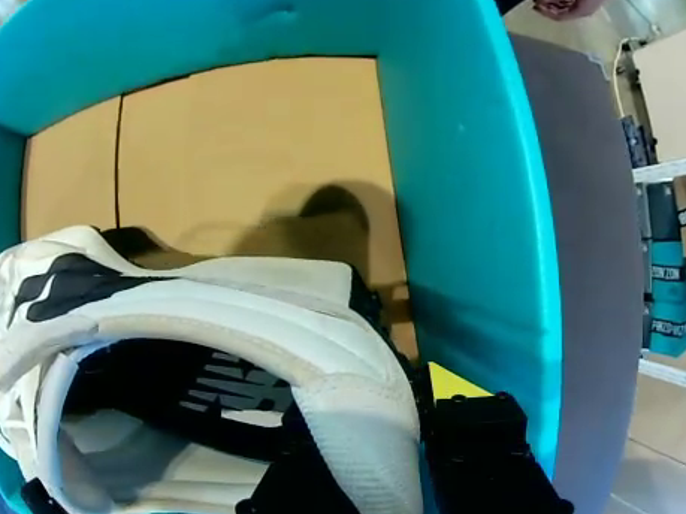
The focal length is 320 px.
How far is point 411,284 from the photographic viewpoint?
211 millimetres

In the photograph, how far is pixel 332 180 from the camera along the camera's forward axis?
0.210 meters

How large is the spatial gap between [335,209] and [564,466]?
1.294 ft

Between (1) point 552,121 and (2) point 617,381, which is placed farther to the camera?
(2) point 617,381

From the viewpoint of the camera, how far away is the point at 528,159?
0.081 m

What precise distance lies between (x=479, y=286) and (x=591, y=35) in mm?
2249

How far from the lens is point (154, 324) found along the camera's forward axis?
0.264ft

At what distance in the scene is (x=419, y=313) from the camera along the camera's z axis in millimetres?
205

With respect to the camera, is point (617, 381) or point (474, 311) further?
point (617, 381)

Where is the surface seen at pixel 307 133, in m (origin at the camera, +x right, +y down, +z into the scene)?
(-0.027, -0.084, 0.206)

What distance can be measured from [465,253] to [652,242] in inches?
47.08

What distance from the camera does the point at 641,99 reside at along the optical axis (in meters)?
1.074

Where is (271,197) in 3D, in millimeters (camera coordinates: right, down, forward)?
(-49, -39, 205)

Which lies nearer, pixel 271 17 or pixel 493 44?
pixel 493 44

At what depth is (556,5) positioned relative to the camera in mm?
259

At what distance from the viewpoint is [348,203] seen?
8.33 inches

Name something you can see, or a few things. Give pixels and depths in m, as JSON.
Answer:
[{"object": "shoe", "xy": [190, 330], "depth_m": 0.079}]

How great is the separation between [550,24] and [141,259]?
6.532 ft
